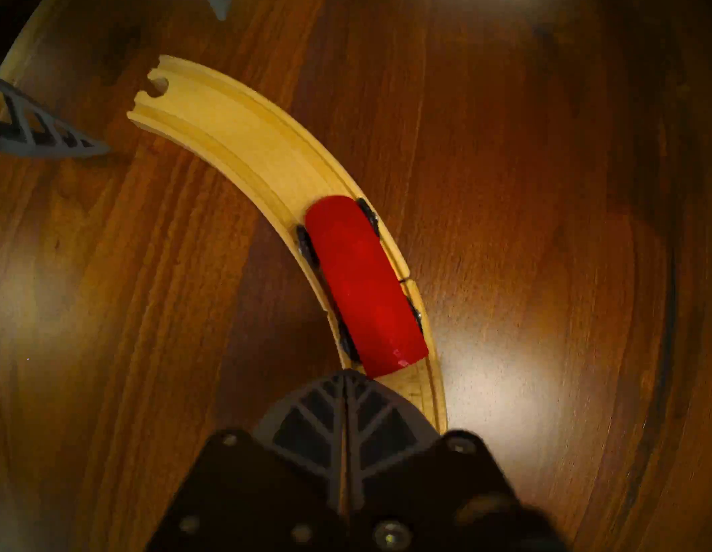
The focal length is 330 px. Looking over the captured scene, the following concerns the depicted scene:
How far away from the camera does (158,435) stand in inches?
5.54

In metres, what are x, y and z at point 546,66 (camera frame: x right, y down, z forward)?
(0.105, -0.115, 0.161)

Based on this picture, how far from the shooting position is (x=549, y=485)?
139 millimetres

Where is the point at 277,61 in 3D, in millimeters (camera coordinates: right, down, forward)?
(-41, -113, 161)

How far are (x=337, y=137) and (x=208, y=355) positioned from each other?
0.120 m

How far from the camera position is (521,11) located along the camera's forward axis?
166mm

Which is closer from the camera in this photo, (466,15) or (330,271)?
(330,271)

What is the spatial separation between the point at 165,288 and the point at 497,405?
165 mm

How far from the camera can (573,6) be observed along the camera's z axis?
168mm

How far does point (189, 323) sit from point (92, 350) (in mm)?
57

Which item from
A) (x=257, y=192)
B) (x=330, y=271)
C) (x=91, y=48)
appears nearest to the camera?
(x=330, y=271)

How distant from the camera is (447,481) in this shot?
62 millimetres

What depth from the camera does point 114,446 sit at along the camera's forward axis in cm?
14.0

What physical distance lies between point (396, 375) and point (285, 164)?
4.06 inches

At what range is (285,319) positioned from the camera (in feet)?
0.482

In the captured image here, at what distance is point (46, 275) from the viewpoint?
149 mm

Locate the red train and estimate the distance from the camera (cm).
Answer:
(362,283), 11.6 cm
